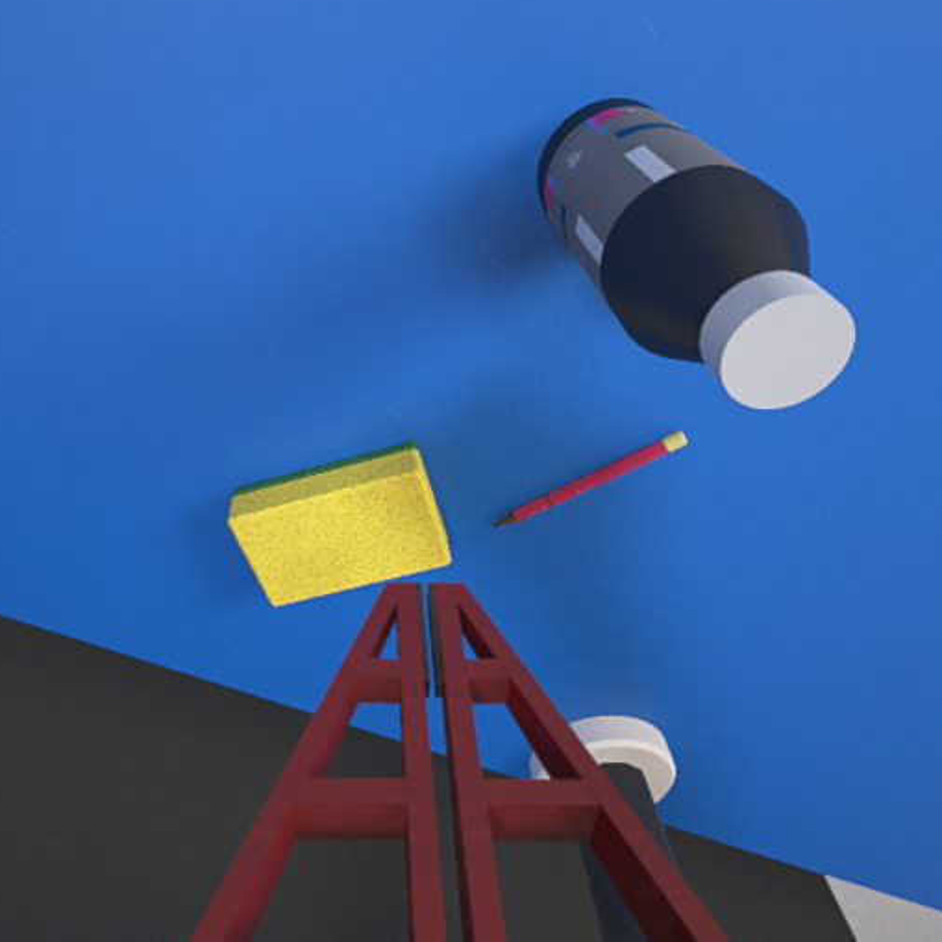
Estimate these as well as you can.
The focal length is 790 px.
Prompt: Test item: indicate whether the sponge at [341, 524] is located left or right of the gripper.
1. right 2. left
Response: 2.

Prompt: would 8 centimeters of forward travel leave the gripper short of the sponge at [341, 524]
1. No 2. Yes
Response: 2.

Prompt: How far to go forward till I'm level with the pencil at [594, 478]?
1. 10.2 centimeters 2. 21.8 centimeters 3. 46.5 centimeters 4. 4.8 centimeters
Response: 2.

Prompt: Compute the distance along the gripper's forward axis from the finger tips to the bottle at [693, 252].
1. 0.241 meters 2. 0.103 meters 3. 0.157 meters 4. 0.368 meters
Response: 2.

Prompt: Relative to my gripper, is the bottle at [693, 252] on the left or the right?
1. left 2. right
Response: 2.

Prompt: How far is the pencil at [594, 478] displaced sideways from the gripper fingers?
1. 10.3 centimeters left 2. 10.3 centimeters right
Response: 2.

